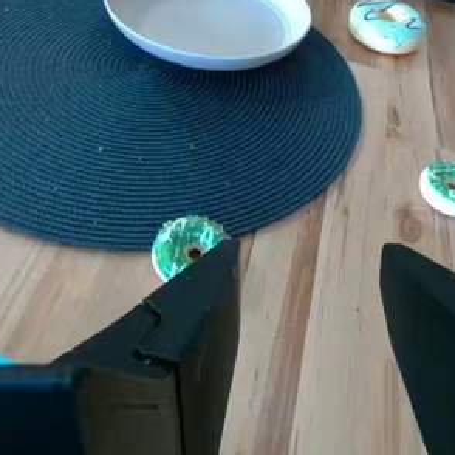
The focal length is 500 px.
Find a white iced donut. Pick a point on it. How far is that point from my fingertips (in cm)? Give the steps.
Where the fingertips would meet: pixel (322, 268), depth ≈ 11.0 cm
White iced donut: pixel (387, 27), depth ≈ 52.9 cm
Forward = object depth - fingertip depth = 52.9 - 11.0 = 41.9 cm
Right of the fingertips ≈ 10.8 cm
Down from the fingertips ≈ -18.2 cm
Distance = sqrt(forward^2 + right^2 + down^2) = sqrt(41.9^2 + 10.8^2 + (-18.2)^2) = 46.9 cm
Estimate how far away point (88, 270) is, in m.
0.306
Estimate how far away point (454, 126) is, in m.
0.477
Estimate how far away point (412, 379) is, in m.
0.090
